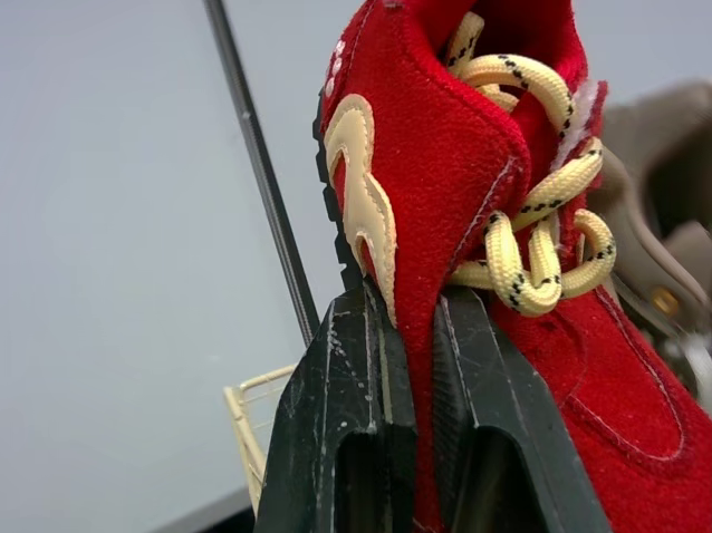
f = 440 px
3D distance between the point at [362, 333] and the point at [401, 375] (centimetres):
1
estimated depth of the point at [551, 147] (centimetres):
8
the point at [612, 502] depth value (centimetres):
8
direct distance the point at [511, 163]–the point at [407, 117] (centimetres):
2
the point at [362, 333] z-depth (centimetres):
7
